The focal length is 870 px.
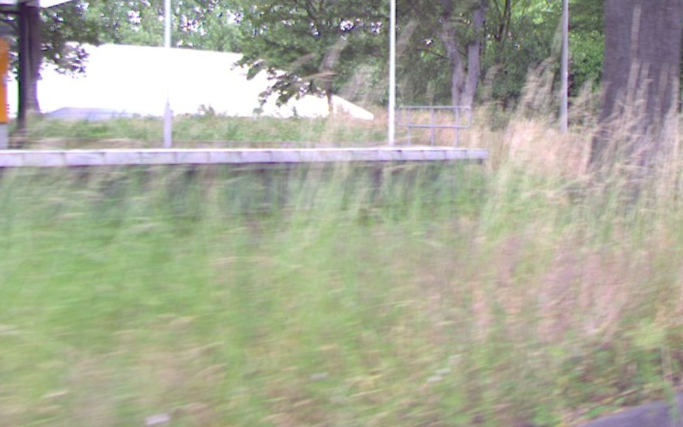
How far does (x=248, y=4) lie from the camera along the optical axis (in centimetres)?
2209

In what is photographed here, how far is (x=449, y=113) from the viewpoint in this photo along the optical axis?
23.2 meters

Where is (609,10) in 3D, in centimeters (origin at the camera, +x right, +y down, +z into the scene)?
(213, -155, 663)

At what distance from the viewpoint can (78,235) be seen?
3.44 m

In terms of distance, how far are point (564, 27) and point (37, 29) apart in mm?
20720

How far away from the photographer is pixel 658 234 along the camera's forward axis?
4710 millimetres

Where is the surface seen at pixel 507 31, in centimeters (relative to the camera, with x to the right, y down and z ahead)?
(564, -592, 2862)

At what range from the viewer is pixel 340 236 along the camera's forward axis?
190 inches

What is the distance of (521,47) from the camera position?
83.5ft

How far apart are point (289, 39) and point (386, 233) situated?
19253 mm

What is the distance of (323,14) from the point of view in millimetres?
25294

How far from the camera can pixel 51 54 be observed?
84.2 ft

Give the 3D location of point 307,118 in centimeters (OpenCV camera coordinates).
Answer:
(-80, -227, 2128)

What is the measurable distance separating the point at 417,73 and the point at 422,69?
1063mm

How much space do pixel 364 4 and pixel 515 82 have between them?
5115mm

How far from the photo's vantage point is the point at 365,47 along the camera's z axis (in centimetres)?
2499

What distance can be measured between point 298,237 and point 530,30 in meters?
23.0
